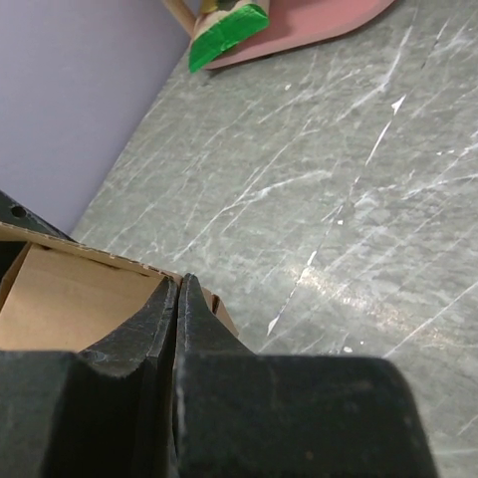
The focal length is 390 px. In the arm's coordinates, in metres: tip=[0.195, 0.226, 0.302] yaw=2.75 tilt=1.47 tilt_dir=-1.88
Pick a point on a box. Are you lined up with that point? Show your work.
Box: at (68, 293)
Spot straight below the gripper: (394, 400)
Gap right in the picture ≈ -0.071 m
Gap up in the picture ≈ 0.016 m
Picture right, in the arm's axes = (cos(yaw), sin(yaw)) = (cos(2.75), sin(2.75)) = (-0.924, 0.382)
Picture up, in the arm's axes = (-sin(yaw), cos(yaw)) = (-0.382, -0.924)
Move = gap right · picture right + gap up · picture up = -0.071 · (-0.924, 0.382) + 0.016 · (-0.382, -0.924) = (0.059, -0.042) m
Goal = tip + move = (0.195, 0.226) + (0.059, -0.042) = (0.254, 0.184) m
Length of the move = √(0.059² + (-0.042)²) = 0.072 m
Lined up (within 0.02 m)? 0.072 ≥ 0.02, so no
